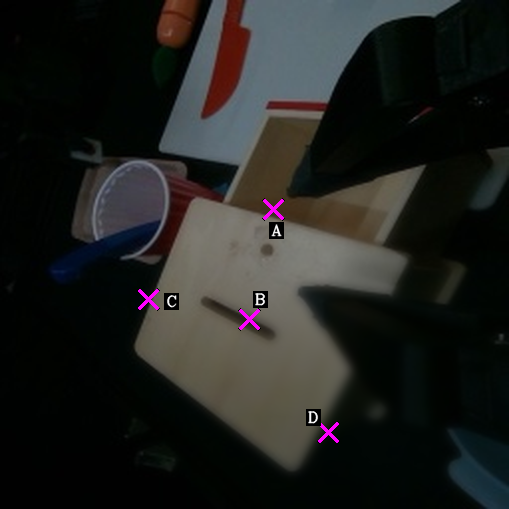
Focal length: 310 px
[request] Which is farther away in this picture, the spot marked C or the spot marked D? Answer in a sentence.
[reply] The spot marked C is deeper.
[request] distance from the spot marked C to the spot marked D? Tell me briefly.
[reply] Best guess: 10.3 inches.
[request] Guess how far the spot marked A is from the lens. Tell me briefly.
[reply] 10.2 inches.
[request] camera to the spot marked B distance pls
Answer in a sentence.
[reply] It's about 8.4 inches away.
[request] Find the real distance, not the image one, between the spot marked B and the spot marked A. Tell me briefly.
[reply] 3.8 inches
